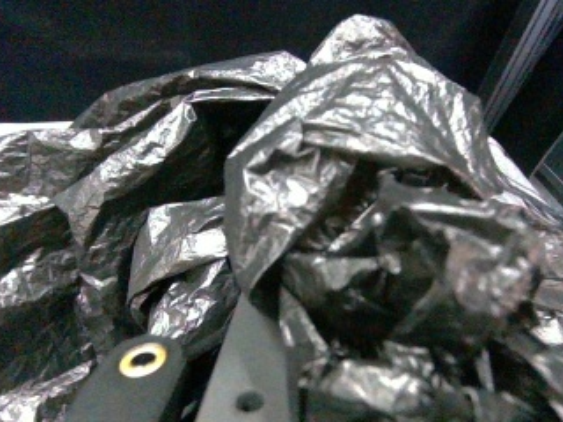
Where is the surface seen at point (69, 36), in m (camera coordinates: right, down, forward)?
(-0.540, -0.448, 1.011)

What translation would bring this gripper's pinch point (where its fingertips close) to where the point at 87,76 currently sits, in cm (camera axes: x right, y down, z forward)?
(-55.4, -38.1, 98.4)

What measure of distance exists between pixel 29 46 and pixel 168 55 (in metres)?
0.334

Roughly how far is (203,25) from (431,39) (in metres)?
0.718

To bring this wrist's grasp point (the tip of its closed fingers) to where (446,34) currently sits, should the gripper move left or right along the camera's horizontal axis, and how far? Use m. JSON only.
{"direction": "right", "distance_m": 0.517}

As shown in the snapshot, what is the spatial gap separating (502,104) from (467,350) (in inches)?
60.40

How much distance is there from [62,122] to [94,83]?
0.563 ft

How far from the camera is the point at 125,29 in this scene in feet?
3.358

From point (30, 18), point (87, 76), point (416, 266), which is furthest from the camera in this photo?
point (87, 76)

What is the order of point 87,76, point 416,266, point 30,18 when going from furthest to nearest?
point 87,76
point 30,18
point 416,266

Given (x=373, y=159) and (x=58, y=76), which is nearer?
(x=373, y=159)

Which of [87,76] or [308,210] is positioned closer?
[308,210]

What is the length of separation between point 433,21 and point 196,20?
718 millimetres

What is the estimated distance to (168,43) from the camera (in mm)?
1070

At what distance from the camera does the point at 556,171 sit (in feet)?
4.471

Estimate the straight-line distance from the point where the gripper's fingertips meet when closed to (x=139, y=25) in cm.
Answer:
110.5

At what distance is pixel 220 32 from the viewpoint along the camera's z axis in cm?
107.4

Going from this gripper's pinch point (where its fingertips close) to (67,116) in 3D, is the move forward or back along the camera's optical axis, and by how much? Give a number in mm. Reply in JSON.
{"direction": "forward", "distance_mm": 1065}

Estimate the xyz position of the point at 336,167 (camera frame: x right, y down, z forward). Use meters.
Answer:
(0.010, -0.008, 0.068)

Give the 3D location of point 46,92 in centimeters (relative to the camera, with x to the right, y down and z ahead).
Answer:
(-65.2, -33.2, 110.7)

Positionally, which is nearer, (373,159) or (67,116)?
(373,159)

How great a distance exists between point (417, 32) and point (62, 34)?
3.306ft

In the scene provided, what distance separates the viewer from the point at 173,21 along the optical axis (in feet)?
3.385

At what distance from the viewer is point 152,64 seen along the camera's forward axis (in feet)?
3.619

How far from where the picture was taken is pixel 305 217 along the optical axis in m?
0.067

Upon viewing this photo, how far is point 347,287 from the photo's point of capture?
62 millimetres

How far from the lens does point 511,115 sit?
1.399 m
